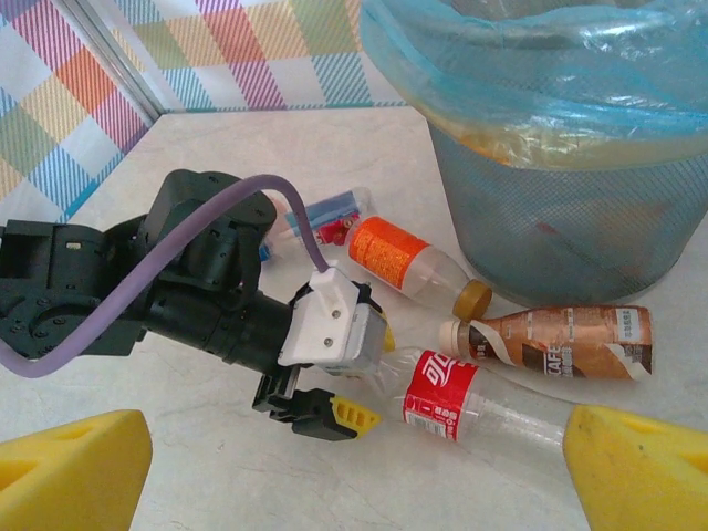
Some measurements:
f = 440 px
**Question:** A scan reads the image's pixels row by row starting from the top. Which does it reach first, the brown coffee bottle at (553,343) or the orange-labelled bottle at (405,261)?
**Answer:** the orange-labelled bottle

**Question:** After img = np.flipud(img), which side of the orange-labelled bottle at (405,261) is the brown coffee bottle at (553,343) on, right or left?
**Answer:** right

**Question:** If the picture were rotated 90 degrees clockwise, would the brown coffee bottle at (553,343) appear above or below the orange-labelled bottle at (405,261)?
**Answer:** below

